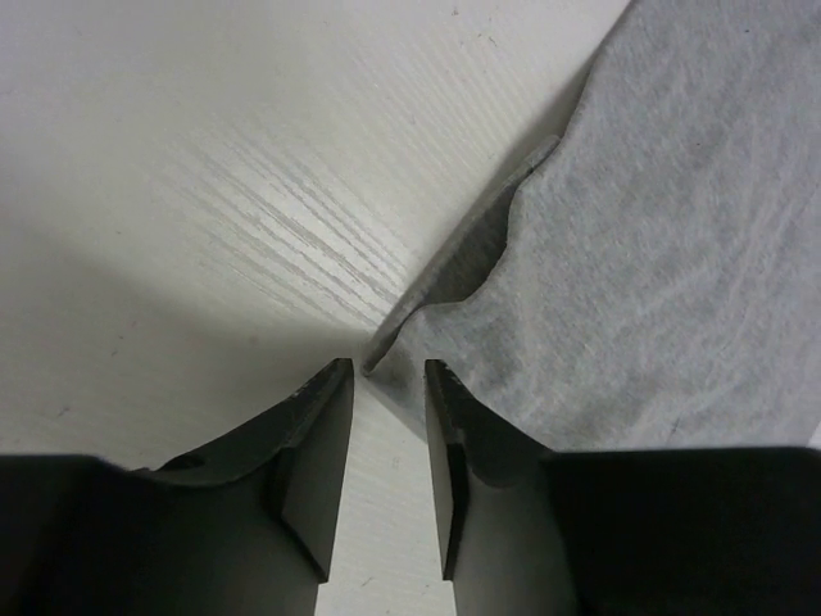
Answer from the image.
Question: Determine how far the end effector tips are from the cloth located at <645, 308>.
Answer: 149 mm

